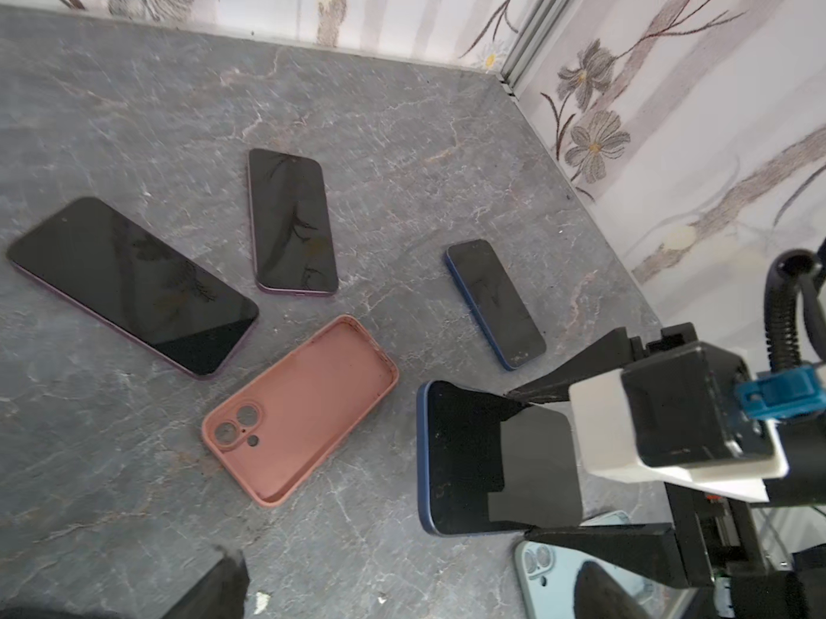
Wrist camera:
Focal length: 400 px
1. Of the small purple phone at <291, 220> and the big purple phone at <129, 285>, how many sit further left in the photo than the big purple phone at <129, 285>: none or one?
A. none
B. one
A.
2. Seen from the reverse side of a transparent slide of this photo, which side of the small purple phone at <291, 220> is the small blue phone at <495, 302> on: right or left?
A. right
B. left
B.
3. If pixel size alone were used to judge real size, would that method underestimate or overestimate the small blue phone at <495, 302> relative to the big purple phone at <129, 285>?
A. overestimate
B. underestimate
B.
4. Which way should a wrist camera swing, left or right, to re-center its view from the small blue phone at <495, 302> to the big purple phone at <129, 285>?
A. right
B. left
B.
